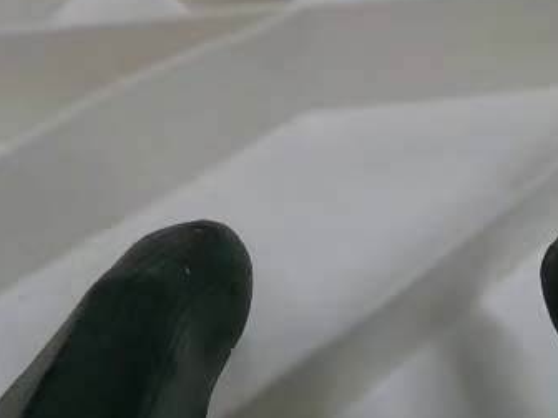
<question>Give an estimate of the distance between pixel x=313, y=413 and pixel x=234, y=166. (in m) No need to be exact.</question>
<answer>0.06</answer>
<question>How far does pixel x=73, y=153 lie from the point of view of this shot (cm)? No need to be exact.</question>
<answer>14</answer>
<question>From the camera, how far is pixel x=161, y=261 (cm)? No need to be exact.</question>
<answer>8</answer>
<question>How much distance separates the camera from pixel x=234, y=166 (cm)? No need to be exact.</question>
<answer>15</answer>
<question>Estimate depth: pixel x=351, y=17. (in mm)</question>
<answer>157</answer>
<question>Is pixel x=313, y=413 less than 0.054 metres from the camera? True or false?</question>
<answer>false</answer>
